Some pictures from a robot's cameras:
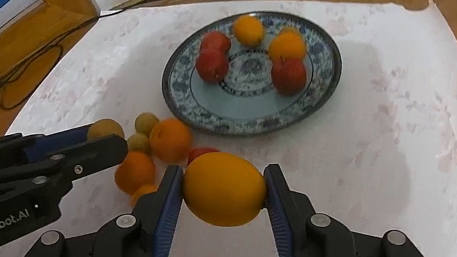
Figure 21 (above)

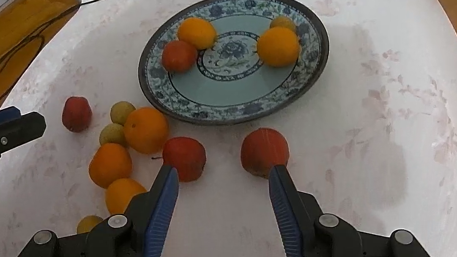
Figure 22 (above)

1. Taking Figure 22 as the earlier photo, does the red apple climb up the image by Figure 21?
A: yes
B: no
A
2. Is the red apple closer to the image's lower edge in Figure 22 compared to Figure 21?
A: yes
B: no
A
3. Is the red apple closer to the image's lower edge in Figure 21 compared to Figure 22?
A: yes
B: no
B
